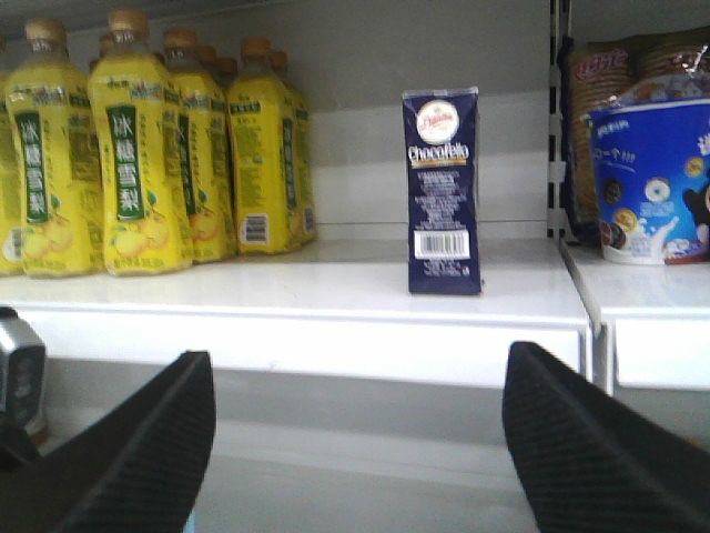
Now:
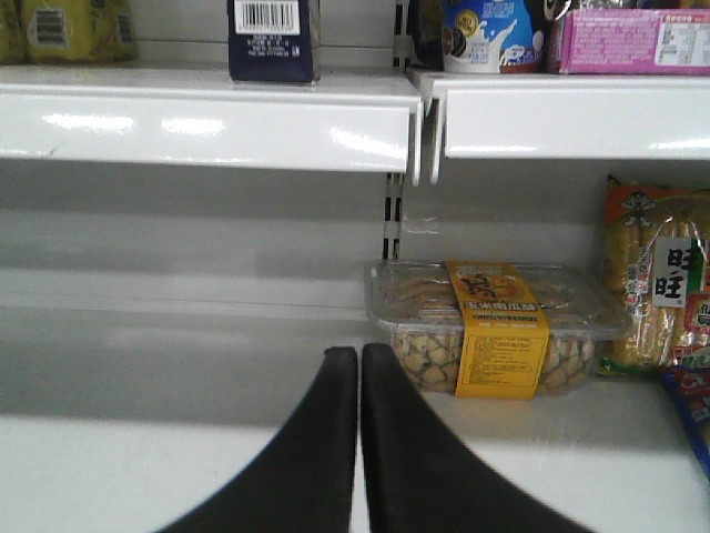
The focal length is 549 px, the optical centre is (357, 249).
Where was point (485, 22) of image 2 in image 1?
[644, 220]
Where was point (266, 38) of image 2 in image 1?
[441, 261]
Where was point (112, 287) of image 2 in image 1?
[284, 438]
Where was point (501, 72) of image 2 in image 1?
[666, 265]
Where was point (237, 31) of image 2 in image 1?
[416, 256]
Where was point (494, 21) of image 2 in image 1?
[653, 219]
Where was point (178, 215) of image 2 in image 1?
hidden
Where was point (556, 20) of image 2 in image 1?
out of view
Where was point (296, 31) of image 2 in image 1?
[467, 256]
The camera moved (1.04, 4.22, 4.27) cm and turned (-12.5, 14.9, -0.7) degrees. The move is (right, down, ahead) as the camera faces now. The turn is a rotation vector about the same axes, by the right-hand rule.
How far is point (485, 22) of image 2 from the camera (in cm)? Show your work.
Match in image 1: (644, 220)
Lens distortion: small
Without the rotation = (644, 220) rotated by (12.5, -14.9, 0.7) degrees = (488, 107)
Parallax in y = 107 - 22 = 85 px
Pixels from centre = 107 - 249 = -142 px
Depth = (focal length × move down - pixels from centre × move ahead) / parallax = (549 × 4.22 - (-142) × 4.27) / 85 = (2316.78 - (-606.34)) / 85 = 2923.12 / 85 = 34.4 cm
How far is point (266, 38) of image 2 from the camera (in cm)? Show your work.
Match in image 1: (441, 261)
Lens distortion: small
Without the rotation = (441, 261) rotated by (12.5, -14.9, 0.7) degrees = (298, 140)
Parallax in y = 140 - 38 = 102 px
Pixels from centre = 140 - 249 = -109 px
Depth = (focal length × move down - pixels from centre × move ahead) / parallax = (549 × 4.22 - (-109) × 4.27) / 102 = (2316.78 - (-465.43)) / 102 = 2782.21 / 102 = 27.3 cm
